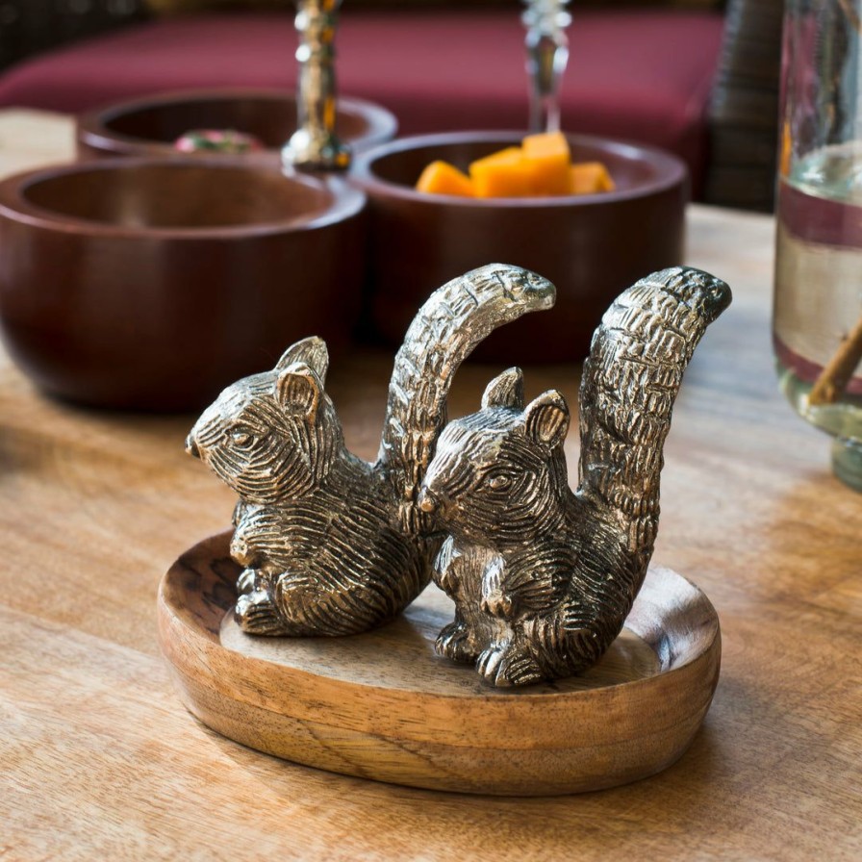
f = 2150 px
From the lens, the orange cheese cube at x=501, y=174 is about 0.800m away.
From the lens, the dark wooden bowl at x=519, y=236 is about 0.771m away.
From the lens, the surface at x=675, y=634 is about 0.558m away.
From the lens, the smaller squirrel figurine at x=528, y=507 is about 0.520m away.
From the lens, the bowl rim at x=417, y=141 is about 0.863m away.
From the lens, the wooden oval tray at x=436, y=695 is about 0.516m away.
